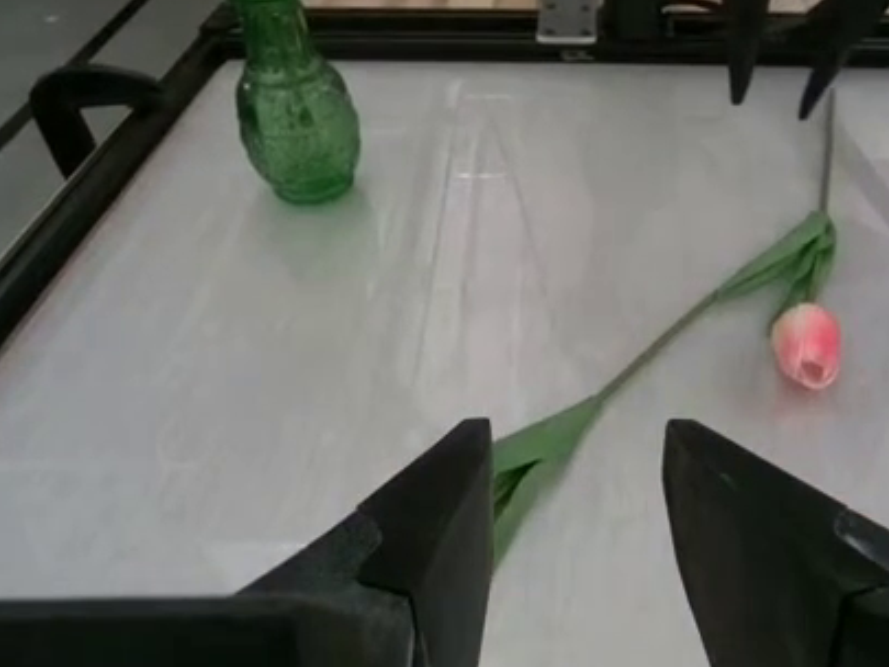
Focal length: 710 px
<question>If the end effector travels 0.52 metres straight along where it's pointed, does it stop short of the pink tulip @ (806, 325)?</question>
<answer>No</answer>
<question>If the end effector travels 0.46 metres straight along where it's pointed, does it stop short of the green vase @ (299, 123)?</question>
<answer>No</answer>
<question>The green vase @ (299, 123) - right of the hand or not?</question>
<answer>No</answer>
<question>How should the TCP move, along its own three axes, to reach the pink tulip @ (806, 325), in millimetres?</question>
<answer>Right 130 millimetres; down 59 millimetres; forward 227 millimetres</answer>
